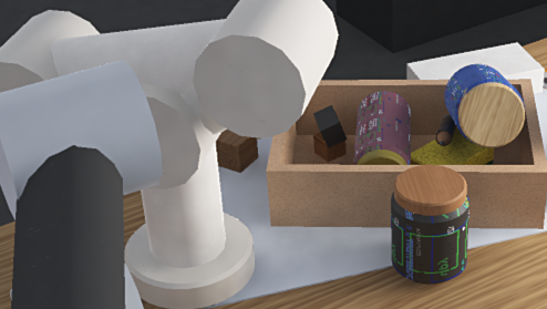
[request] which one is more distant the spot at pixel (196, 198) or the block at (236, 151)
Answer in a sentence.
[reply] The block at (236, 151) lies farther out.
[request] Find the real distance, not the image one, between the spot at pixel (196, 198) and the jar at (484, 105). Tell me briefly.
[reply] Just about 0.329 m.
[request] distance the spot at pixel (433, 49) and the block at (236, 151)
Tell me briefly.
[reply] Approximately 1.710 m.
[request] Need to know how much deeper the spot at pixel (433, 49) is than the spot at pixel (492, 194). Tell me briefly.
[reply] 1.753 m behind.
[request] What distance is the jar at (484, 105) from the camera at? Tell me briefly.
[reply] 1.184 m or so.
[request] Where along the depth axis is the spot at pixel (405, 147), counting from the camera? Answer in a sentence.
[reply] The spot at pixel (405, 147) sits about 1.241 m away.
